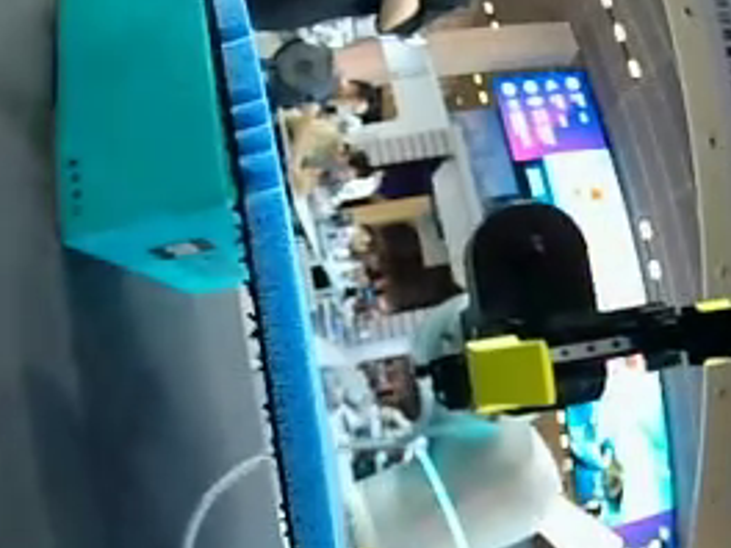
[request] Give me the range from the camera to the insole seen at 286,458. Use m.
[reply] 0.08
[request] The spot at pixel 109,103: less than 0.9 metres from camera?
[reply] Yes.
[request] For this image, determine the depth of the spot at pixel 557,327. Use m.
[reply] 0.29
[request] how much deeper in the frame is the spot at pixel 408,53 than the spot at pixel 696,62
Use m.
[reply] 1.97
